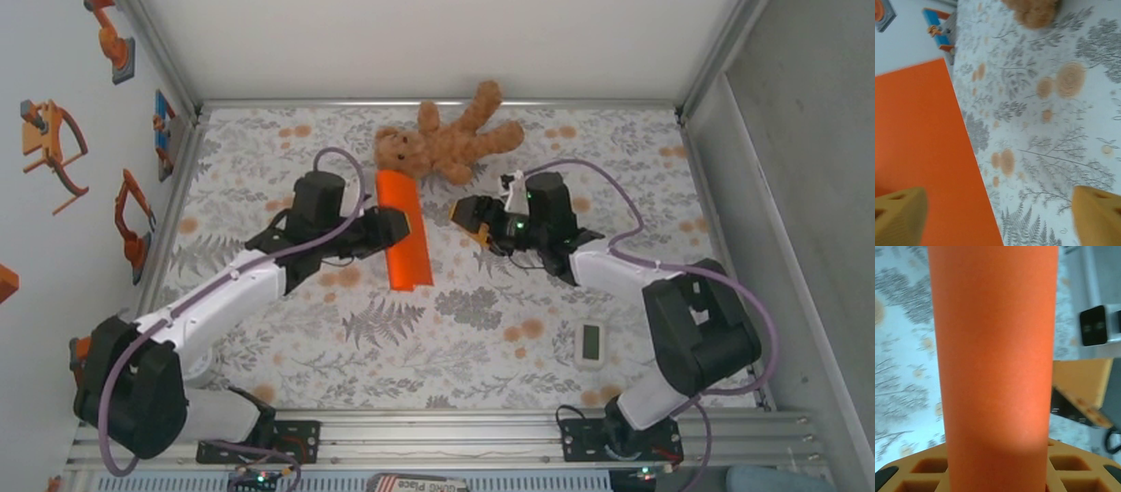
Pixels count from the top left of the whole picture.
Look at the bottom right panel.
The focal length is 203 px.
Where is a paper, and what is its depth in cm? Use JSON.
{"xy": [993, 348], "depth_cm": 4.2}
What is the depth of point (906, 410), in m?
0.231
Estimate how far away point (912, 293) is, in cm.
25.3
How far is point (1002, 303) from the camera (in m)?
0.041
